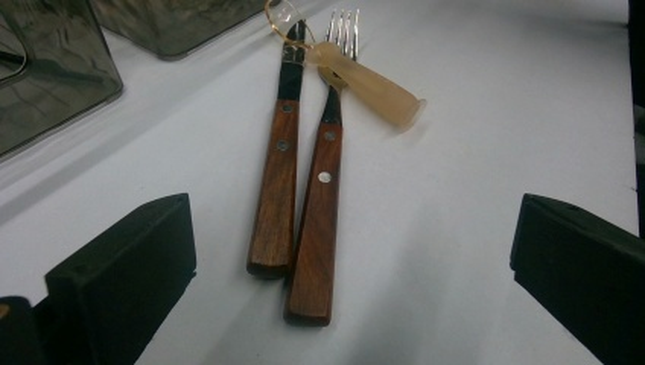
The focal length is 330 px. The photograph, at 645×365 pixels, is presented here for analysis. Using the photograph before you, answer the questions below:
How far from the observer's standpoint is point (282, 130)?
0.534 ft

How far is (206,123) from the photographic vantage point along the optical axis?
174 mm

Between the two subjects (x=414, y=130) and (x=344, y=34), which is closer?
(x=414, y=130)

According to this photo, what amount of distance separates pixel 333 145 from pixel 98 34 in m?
0.12

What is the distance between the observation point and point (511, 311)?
0.429ft

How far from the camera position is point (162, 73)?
195 millimetres

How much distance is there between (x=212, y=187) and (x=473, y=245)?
121mm

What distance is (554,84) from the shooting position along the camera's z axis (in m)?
0.24

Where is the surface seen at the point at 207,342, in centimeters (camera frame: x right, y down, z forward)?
(-3.9, 5.4, 11.2)

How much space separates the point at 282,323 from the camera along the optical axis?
0.388 ft

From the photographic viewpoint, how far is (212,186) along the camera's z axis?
0.15m

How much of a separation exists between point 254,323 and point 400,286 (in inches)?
2.27

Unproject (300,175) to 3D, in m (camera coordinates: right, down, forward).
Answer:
(-0.011, -0.003, 0.160)

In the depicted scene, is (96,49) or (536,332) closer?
(536,332)

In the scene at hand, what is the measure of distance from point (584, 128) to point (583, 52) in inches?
4.26

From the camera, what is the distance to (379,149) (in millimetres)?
177

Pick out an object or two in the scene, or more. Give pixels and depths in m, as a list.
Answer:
- wooden-handled knife [277, 183]: 0.141 m
- wooden-handled fork [320, 228]: 0.131 m

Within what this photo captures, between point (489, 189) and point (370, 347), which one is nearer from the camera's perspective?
point (370, 347)
